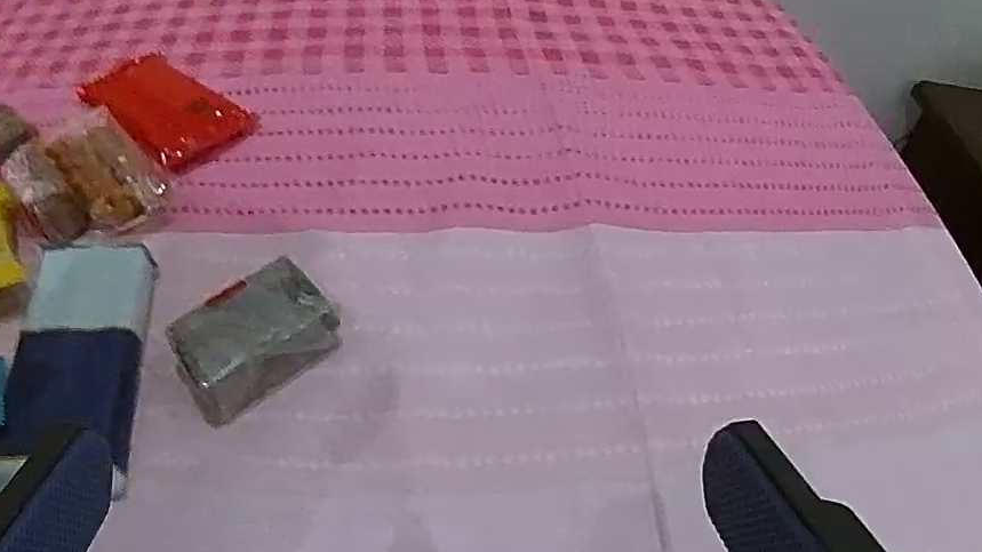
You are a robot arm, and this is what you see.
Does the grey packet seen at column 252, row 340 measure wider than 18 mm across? yes
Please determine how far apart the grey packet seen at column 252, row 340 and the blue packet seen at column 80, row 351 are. approximately 75 mm
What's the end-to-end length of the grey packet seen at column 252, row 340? approximately 62 mm
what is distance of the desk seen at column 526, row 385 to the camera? approximately 271 mm
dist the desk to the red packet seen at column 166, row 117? approximately 241 mm
